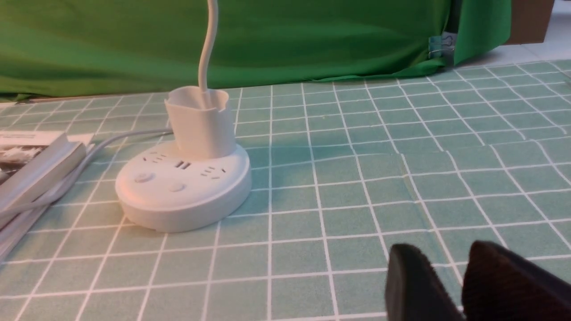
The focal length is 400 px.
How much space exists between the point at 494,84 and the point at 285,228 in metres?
0.408

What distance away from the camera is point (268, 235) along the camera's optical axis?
1.183 feet

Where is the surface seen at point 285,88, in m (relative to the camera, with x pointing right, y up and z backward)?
(0.001, 0.119, -0.630)

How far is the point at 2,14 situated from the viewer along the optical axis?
61.5cm

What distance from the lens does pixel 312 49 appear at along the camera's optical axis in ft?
2.038

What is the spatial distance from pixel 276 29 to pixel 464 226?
1.309 ft

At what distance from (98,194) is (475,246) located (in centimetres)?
40.5

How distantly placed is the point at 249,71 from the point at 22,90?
37.8cm

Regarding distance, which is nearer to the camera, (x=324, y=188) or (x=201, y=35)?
(x=324, y=188)

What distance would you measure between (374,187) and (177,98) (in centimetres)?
22.2

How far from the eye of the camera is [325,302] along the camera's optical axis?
0.975 ft

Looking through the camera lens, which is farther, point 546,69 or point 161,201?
point 546,69

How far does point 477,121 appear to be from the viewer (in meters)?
0.500

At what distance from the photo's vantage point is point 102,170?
1.554ft

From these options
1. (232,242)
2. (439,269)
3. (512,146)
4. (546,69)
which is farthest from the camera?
(546,69)

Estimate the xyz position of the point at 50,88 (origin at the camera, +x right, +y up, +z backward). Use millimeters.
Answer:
(-385, 125, -666)

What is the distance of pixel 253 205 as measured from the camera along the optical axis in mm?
397

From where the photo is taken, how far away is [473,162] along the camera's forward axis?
16.88 inches

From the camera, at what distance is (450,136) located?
0.475 metres

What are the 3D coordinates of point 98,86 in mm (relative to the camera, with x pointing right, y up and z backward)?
(-305, 127, -662)

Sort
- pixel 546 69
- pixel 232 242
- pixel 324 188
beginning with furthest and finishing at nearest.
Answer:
1. pixel 546 69
2. pixel 324 188
3. pixel 232 242

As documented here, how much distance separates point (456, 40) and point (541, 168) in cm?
29.1

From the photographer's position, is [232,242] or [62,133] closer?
[232,242]
